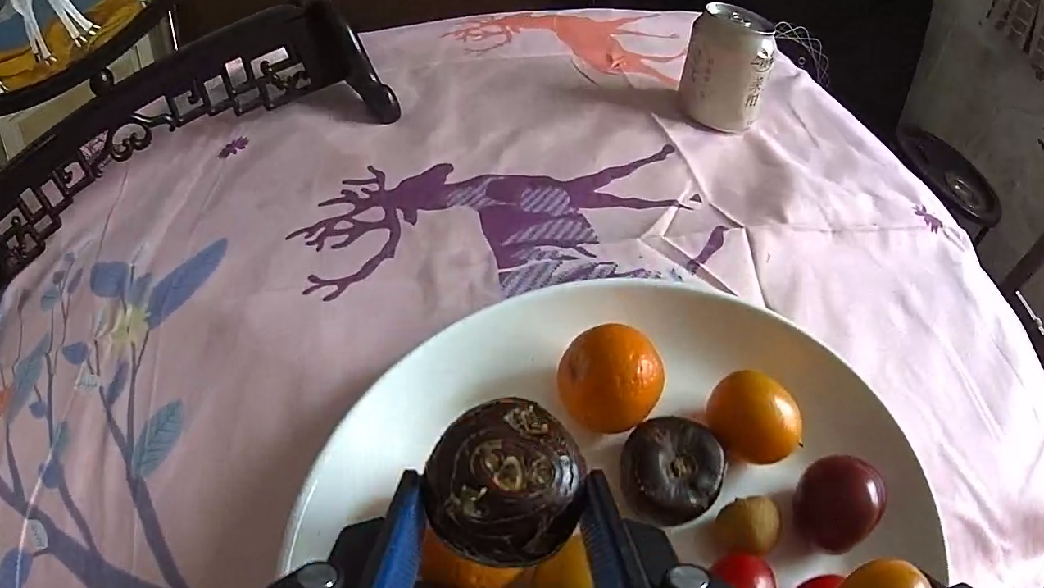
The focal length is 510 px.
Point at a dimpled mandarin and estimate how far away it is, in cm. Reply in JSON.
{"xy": [610, 377], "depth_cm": 17.3}
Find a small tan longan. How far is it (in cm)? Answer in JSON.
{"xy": [747, 525], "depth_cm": 15.5}
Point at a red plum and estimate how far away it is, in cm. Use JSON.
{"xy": [839, 503], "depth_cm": 14.5}
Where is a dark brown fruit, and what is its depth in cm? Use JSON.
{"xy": [506, 482], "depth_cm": 11.0}
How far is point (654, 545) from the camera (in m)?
0.089
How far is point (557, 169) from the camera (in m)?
0.291
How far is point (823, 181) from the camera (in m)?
0.287
